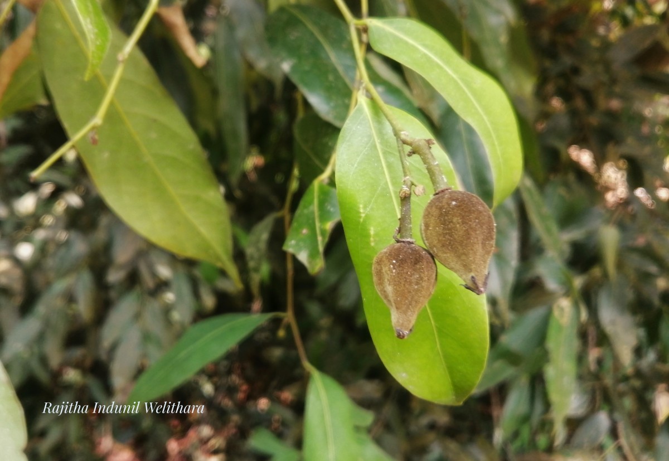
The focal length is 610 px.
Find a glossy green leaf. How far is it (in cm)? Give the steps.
Pixel: (371, 231)
Edges: (355, 108), (454, 403)
Span in pixels = √((454 − 355)² + (403 − 108)²) = 311 px
Actual span ≈ 11.1 cm
Distance from the camera = focal length × actual span ÷ span in pixels = 610 × 11.1 ÷ 311 = 21.8 cm
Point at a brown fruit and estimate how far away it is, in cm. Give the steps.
Pixel: (460, 234)
Edges: (442, 190), (483, 292)
Span in pixels = √((483 − 442)² + (292 − 190)²) = 110 px
Actual span ≈ 3.4 cm
Distance from the camera = focal length × actual span ÷ span in pixels = 610 × 3.4 ÷ 110 = 18.9 cm
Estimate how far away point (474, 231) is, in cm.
19.0
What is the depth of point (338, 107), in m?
0.285
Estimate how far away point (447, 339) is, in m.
0.216
